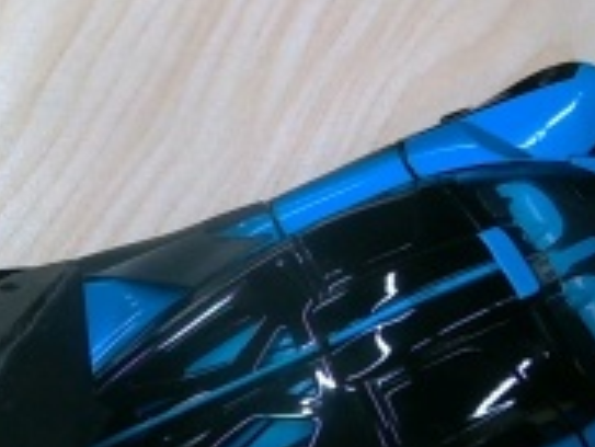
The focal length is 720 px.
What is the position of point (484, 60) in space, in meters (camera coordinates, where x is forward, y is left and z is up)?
(0.167, -0.043, 0.037)

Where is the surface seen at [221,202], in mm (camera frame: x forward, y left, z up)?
(150, 16, 4)

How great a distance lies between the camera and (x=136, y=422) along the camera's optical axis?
3.45 inches

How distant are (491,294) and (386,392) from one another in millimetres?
20

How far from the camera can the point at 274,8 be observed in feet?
0.578

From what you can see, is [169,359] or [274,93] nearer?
[169,359]

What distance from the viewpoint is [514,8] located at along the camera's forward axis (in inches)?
6.87

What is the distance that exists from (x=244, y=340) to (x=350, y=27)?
103 millimetres

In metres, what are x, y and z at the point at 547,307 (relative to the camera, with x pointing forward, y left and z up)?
(0.095, -0.033, -0.011)

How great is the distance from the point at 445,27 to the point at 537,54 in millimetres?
22

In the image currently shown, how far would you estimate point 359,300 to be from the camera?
0.095m

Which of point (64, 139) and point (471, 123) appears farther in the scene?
point (64, 139)

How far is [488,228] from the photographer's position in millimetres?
101

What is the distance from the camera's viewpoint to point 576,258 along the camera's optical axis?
9.9 centimetres

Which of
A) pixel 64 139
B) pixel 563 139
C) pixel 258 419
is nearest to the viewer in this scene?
pixel 258 419

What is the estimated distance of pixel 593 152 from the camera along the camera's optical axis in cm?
10.9

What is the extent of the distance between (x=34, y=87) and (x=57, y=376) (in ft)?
0.345

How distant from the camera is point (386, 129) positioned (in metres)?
0.158

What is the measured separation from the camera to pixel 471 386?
0.091 m

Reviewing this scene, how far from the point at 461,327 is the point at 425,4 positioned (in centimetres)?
10.6

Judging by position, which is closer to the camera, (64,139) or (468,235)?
(468,235)

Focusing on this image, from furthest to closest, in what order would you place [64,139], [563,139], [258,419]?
[64,139] → [563,139] → [258,419]
